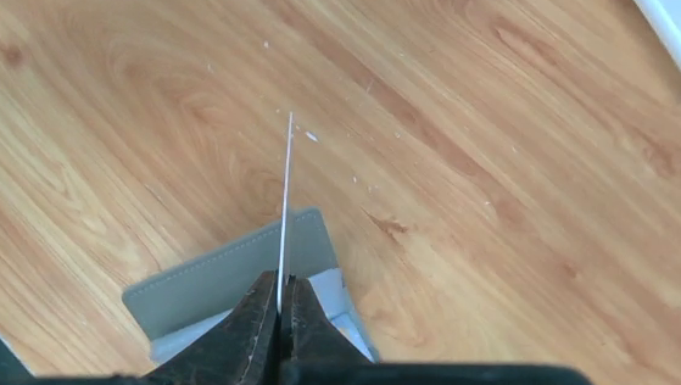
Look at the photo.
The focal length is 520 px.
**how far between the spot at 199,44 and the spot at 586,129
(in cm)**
26 cm

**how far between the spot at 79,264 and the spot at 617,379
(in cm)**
32 cm

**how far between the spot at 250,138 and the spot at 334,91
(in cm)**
6 cm

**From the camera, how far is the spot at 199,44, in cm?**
34 cm

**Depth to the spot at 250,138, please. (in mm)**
324 mm

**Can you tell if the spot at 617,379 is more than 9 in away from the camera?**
Yes

